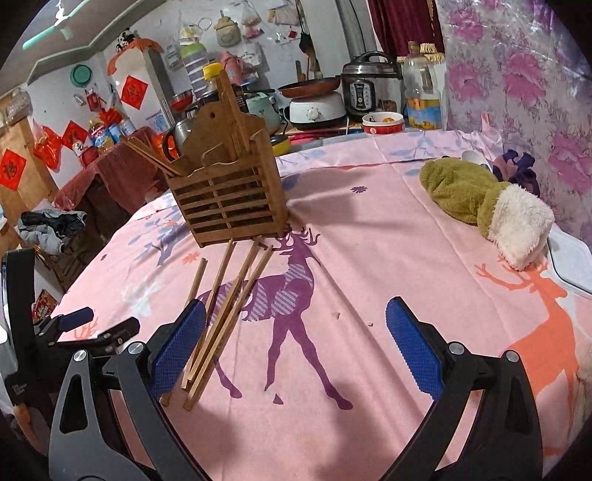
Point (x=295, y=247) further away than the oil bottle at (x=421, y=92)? No.
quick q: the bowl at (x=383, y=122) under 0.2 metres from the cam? No.
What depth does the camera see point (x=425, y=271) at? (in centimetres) I'd estimate 19.4 centimetres.
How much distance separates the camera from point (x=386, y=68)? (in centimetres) Estimated at 62.7 centimetres.
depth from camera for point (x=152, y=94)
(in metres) About 1.650 metres from the camera.
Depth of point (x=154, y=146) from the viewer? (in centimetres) About 171.8 centimetres.
